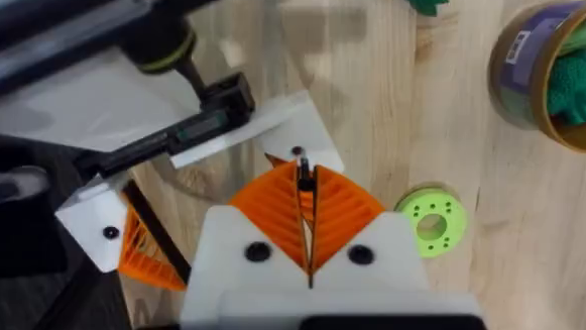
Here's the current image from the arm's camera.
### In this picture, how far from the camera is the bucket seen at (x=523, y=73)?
0.331 m

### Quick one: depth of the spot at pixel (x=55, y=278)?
1.483 m

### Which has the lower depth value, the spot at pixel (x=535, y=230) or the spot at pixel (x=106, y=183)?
The spot at pixel (x=106, y=183)

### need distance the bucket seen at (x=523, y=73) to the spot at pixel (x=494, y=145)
0.120 m

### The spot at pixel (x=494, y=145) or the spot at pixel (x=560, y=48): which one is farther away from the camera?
The spot at pixel (x=494, y=145)

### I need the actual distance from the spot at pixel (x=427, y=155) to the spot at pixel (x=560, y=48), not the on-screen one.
0.164 m

